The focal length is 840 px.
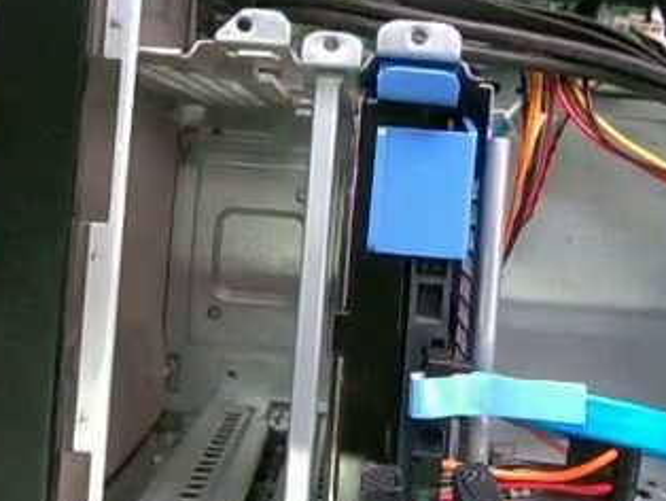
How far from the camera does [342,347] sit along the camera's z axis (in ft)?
0.59

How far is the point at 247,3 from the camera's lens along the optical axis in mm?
266

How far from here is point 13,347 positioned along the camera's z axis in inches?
6.31

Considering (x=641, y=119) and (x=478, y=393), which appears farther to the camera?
(x=641, y=119)

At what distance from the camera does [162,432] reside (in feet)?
1.01

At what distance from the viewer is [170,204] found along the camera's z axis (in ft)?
1.05

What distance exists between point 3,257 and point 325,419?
0.07 metres

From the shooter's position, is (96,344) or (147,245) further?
(147,245)

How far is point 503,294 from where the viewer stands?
0.33m

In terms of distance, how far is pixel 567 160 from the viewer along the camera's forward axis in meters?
0.33

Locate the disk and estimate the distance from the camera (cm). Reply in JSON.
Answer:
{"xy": [418, 268], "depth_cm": 17.9}

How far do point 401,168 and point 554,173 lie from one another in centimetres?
17.3

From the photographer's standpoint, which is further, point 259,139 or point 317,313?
point 259,139

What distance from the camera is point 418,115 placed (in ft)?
0.58

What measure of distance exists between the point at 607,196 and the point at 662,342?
0.06m

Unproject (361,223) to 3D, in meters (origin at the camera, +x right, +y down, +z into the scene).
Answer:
(0.006, -0.006, 0.178)

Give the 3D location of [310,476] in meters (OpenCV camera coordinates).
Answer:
(-0.004, 0.047, 0.182)

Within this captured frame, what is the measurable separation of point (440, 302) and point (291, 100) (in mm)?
120
